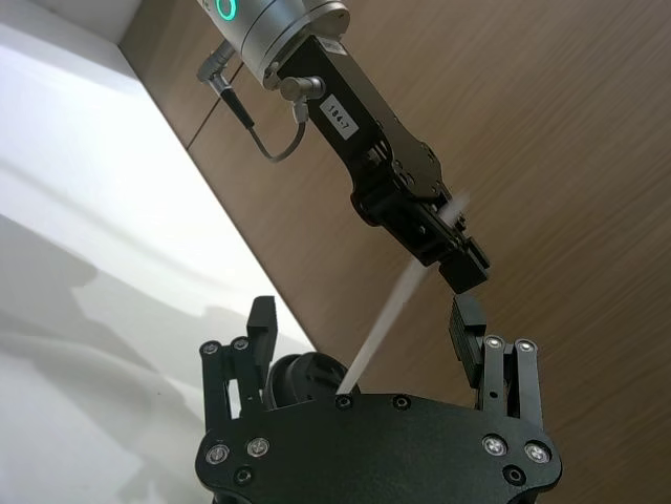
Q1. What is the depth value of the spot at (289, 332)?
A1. 20.8 in

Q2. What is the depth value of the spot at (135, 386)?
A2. 13.0 in

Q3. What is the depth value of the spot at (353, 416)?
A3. 4.8 in

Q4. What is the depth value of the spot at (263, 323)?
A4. 6.4 in

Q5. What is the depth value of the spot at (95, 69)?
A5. 30.4 in

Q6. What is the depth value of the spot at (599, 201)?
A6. 14.6 in

